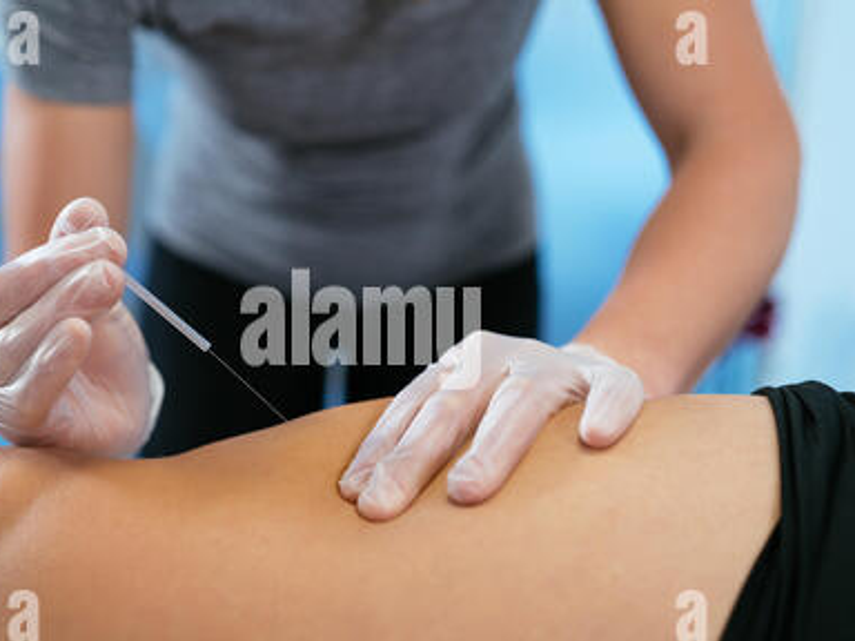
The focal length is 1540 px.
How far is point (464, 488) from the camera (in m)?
0.814
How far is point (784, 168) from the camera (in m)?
1.046
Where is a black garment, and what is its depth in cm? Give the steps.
Location: (279, 383)
Edge pixels: (163, 370), (537, 312)
Size in pixels = sqrt((537 - 163)^2 + (370 - 312)^2) = 378 px
True size: about 29.6 cm
Distance from the camera = focal length * true size / size in pixels = 1540 * 29.6 / 378 = 120.6 cm
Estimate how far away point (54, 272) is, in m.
0.819
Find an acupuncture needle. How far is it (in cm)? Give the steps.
Location: (192, 334)
Edge pixels: (125, 277), (286, 419)
Size in pixels = sqrt((286 - 125)^2 + (419 - 277)^2) = 215 px
True size: about 11.9 cm
Distance from the camera = focal length * true size / size in pixels = 1540 * 11.9 / 215 = 85.2 cm
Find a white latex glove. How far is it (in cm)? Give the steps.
Location: (493, 412)
Edge pixels: (341, 479), (622, 366)
Size in pixels = sqrt((622 - 341)^2 + (479 - 366)^2) = 303 px
True size: about 16.8 cm
Distance from the camera = focal length * true size / size in pixels = 1540 * 16.8 / 303 = 85.4 cm
